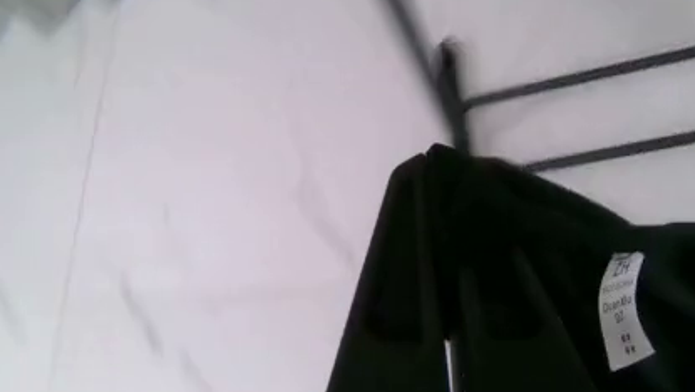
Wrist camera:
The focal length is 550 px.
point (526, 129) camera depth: 90.1 cm.
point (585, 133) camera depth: 86.1 cm.
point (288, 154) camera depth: 106.1 cm.
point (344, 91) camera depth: 106.2 cm.
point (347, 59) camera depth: 108.1 cm.
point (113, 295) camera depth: 110.0 cm.
